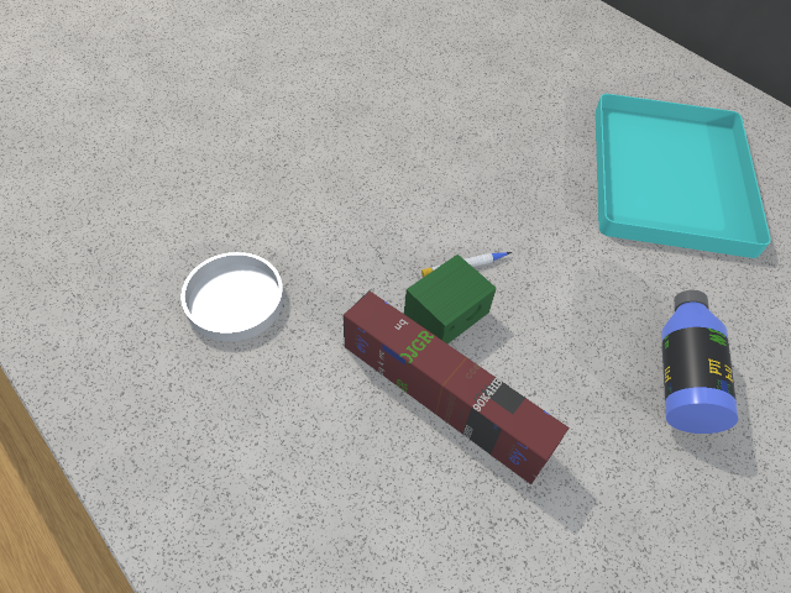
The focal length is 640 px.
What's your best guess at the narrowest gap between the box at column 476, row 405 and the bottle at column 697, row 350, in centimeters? Around 10 cm
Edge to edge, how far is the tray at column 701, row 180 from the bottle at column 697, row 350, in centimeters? Around 9 cm
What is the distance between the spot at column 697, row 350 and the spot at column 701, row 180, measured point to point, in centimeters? Around 29 cm
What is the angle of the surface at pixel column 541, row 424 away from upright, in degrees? Around 90°
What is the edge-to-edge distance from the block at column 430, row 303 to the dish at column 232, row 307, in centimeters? Around 12 cm
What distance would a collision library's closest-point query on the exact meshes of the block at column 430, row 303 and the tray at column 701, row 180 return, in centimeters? Around 17 cm
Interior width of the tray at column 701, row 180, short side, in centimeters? Around 17 cm
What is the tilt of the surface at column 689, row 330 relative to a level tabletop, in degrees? Around 33°
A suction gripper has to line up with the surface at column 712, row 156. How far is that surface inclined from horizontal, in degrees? Around 0°
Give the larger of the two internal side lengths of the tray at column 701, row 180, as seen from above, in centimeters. Around 22 cm
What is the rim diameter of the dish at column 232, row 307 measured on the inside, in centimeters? Around 9 cm
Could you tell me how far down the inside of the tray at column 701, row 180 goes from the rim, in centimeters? Around 2 cm
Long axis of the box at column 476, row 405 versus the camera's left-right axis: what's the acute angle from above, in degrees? Around 39°
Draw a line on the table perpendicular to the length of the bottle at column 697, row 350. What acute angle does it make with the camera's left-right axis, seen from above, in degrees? Around 7°
